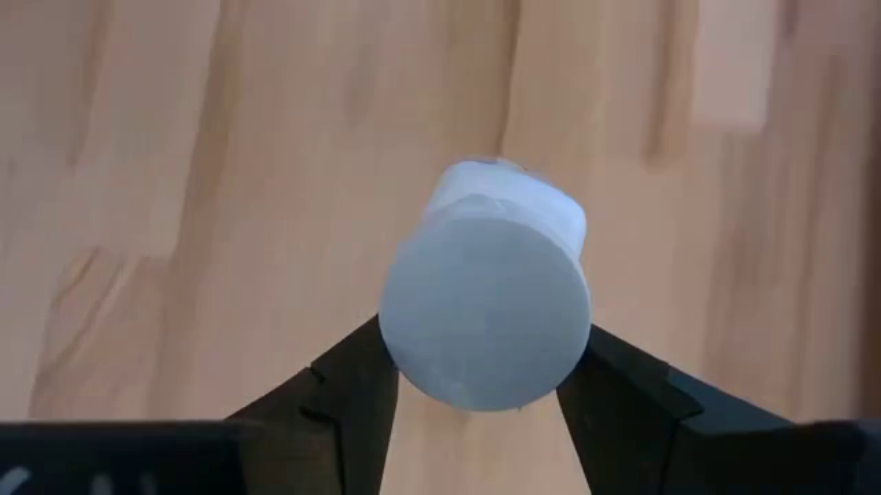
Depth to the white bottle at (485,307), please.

78 millimetres.

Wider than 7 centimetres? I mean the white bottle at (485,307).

No.

